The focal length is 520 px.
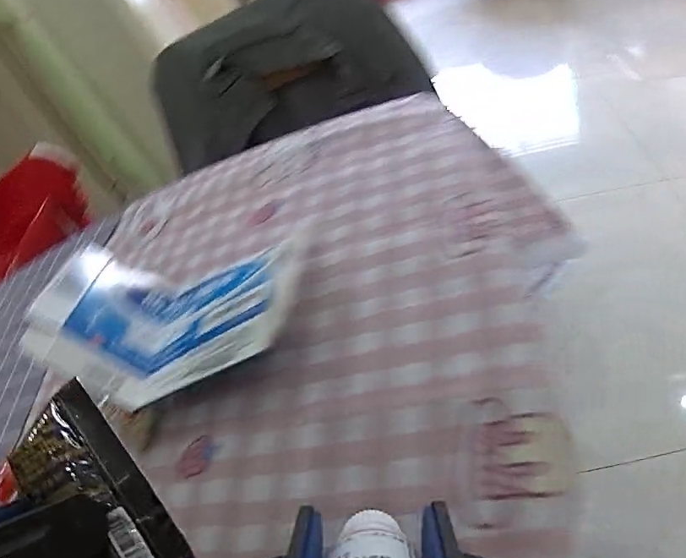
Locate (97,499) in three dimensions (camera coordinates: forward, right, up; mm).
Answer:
(129, -73, -60)

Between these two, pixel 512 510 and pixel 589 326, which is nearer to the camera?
pixel 512 510

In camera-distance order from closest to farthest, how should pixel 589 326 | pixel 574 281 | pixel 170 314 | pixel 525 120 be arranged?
pixel 170 314 < pixel 589 326 < pixel 574 281 < pixel 525 120

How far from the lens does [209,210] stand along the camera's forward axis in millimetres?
439

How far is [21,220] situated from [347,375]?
1.04 meters

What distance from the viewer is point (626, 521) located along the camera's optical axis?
70.6cm

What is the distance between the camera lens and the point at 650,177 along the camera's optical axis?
1.27 metres

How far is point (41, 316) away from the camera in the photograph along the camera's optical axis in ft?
0.89

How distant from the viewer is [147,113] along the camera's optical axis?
2.12 m

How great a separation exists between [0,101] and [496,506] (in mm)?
2434

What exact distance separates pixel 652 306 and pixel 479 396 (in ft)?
3.24

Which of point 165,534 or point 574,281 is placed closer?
point 165,534

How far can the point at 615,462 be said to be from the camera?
2.584ft

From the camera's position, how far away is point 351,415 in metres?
0.23

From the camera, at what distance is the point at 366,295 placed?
27.8 centimetres

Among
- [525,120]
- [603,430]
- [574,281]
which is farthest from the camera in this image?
[525,120]

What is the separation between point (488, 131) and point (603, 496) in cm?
133.9

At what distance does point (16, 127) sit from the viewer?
1.92 metres

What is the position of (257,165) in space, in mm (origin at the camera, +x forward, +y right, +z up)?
(452, -75, 103)

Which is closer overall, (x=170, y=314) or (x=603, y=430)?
(x=170, y=314)

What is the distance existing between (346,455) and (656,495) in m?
0.78

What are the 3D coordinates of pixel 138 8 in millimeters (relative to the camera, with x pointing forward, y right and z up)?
(1808, -823, 1149)

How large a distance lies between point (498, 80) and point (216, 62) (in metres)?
1.44
